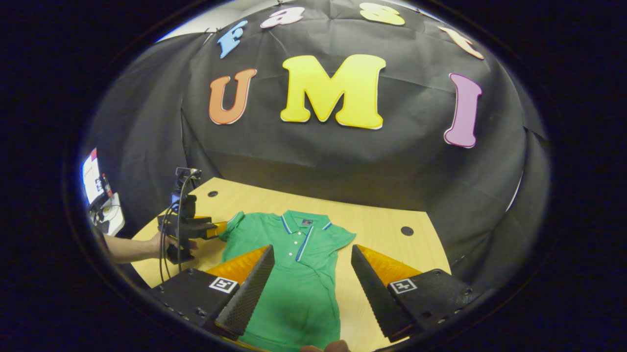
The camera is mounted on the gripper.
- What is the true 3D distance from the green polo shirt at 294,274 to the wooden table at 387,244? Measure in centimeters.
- approximately 30 centimeters
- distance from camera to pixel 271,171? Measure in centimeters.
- approximately 63 centimeters
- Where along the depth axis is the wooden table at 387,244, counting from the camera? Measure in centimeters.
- approximately 43 centimeters
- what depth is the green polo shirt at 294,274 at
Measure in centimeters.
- approximately 33 centimeters
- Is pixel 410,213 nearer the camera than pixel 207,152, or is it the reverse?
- pixel 410,213
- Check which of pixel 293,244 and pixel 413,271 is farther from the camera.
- pixel 293,244
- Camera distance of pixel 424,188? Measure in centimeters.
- approximately 49 centimeters
